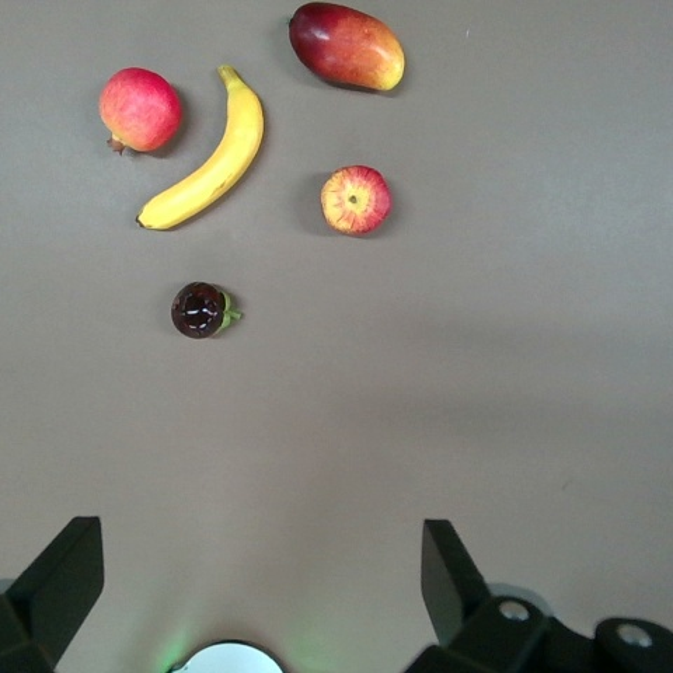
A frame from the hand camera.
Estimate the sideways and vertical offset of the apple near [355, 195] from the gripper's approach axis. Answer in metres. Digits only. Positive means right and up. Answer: 0.069, 0.175
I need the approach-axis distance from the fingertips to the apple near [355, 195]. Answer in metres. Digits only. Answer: 0.394
